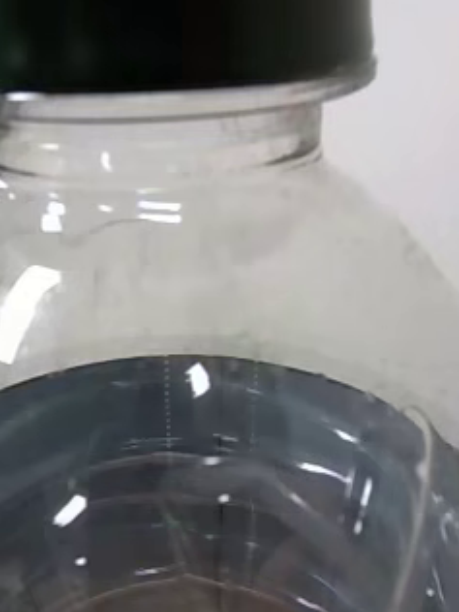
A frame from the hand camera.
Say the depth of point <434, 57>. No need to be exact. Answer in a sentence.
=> Relative to the camera, point <434, 57> sits at a depth of 39 centimetres.
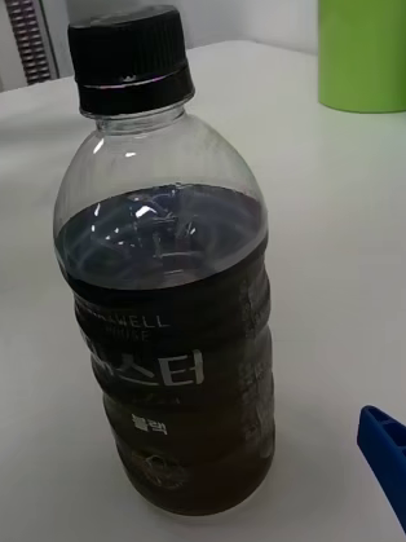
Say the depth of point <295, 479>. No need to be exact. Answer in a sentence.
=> Relative to the camera, point <295, 479> sits at a depth of 22 centimetres.
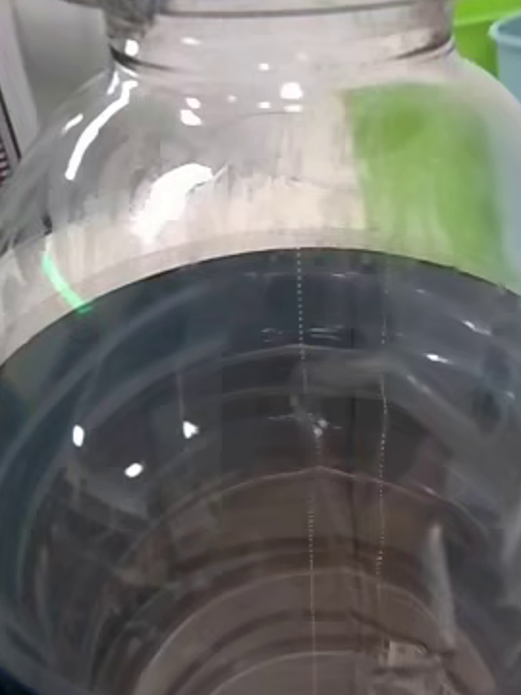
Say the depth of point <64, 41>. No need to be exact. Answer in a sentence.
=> Relative to the camera, point <64, 41> sits at a depth of 191 centimetres.
